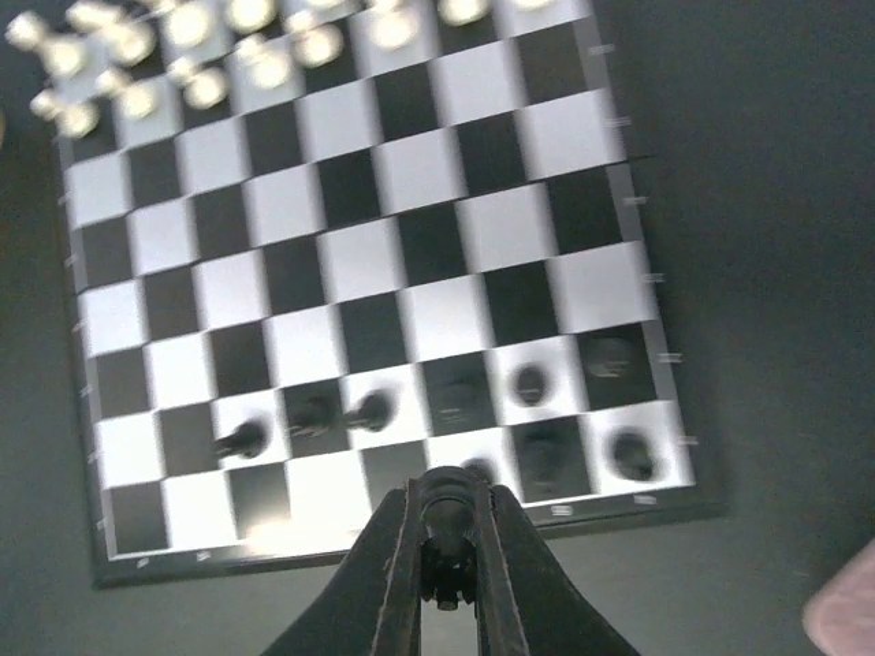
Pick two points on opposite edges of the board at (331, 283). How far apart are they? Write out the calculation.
True size ≈ 26.5 cm
Edge pixels: (71, 316), (645, 244)
Apparent size = sqrt((645 - 71)^2 + (316 - 244)^2) = 578 px
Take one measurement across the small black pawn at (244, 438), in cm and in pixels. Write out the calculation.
True size ≈ 2.0 cm
Edge pixels: (217, 440), (265, 438)
Apparent size = sqrt((265 - 217)^2 + (440 - 438)^2) = 48 px
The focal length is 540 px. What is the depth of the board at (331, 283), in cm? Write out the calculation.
Distance = focal length * true size / apparent size = 540 * 26.5 / 578 = 24.8 cm
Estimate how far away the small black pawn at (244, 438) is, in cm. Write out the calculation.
Distance = focal length * true size / apparent size = 540 * 2.0 / 48 = 22.5 cm
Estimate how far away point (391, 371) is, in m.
0.224
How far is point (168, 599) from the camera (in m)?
0.255
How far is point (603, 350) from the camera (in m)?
0.204
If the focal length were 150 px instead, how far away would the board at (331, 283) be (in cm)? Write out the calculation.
Distance = focal length * true size / apparent size = 150 * 26.5 / 578 = 6.9 cm
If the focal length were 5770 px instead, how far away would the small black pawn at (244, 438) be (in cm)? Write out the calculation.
Distance = focal length * true size / apparent size = 5770 * 2.0 / 48 = 240.4 cm
